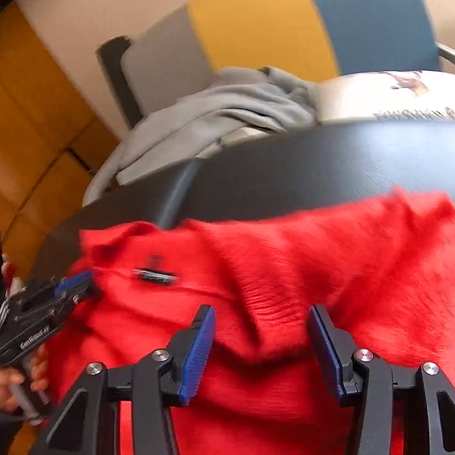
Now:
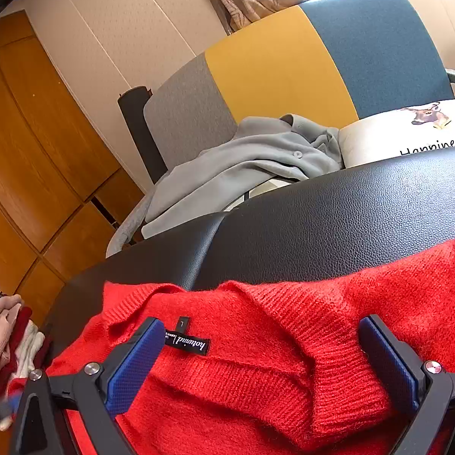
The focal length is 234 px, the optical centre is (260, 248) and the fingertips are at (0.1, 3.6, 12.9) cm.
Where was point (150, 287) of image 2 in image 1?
[124, 226]
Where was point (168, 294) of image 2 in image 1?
[144, 236]
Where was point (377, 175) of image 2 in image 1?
[346, 136]
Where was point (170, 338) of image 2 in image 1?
[143, 273]
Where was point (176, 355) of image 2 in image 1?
[147, 287]
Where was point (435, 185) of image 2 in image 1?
[400, 149]
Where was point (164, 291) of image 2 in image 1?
[140, 233]
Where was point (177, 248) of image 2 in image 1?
[152, 191]
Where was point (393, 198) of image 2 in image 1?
[359, 157]
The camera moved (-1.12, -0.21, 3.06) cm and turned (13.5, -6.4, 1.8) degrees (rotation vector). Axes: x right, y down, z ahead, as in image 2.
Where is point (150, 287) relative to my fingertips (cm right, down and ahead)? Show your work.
Same point in image 1: (124, 226)
Lens distortion: too large to triangulate
Estimated depth ~ 18.7 cm
Right of the camera ~ -9.7 cm
Down from the camera ~ 3.4 cm
From the fingertips = (right, down, depth) - fingertips = (-9.7, 3.4, 18.7) - (0.1, 3.6, 12.9) = (-9.8, -0.2, 5.8) cm
Between the fingers? no
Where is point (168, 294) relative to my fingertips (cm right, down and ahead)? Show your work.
Same point in image 1: (144, 236)
Lens distortion: too large to triangulate
Estimated depth ~ 17.9 cm
Right of the camera ~ -7.5 cm
Down from the camera ~ 3.7 cm
From the fingertips = (right, down, depth) - fingertips = (-7.5, 3.7, 17.9) - (0.1, 3.6, 12.9) = (-7.6, 0.1, 5.0) cm
Between the fingers? no
